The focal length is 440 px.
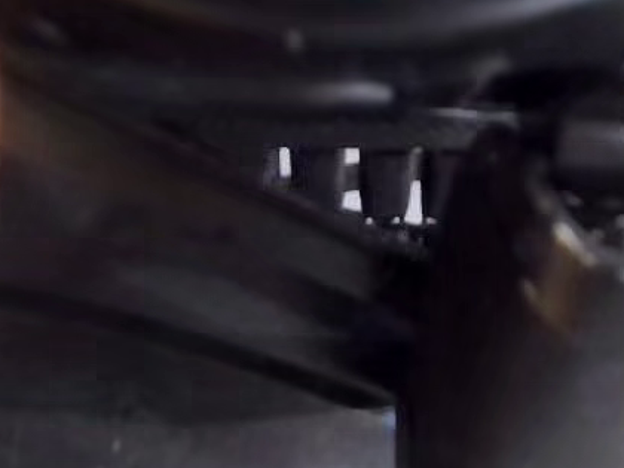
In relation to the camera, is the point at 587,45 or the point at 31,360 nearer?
the point at 587,45

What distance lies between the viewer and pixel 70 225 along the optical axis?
0.242ft

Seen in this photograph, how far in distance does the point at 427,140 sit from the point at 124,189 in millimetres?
46

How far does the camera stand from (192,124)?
0.062 m

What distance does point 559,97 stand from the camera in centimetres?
5.0

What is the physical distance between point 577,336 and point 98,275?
0.073m

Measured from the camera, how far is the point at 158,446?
0.089m

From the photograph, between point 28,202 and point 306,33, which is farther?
point 28,202

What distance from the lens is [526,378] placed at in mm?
48

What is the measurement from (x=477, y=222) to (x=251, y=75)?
0.032 meters

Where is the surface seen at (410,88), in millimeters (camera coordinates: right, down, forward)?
(11, -17, 51)

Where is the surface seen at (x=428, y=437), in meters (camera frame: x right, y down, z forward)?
(0.017, 0.030, 0.064)

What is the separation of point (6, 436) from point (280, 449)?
0.050 metres

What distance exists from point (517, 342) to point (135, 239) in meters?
0.059

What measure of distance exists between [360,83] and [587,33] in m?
0.025

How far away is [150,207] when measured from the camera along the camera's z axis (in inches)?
2.81

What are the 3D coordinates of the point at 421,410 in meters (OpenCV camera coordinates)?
(0.016, 0.027, 0.065)

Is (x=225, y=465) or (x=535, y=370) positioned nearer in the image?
(x=535, y=370)

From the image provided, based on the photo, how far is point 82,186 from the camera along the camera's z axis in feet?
0.229

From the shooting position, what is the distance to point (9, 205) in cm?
7.2

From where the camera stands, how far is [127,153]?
0.067 m
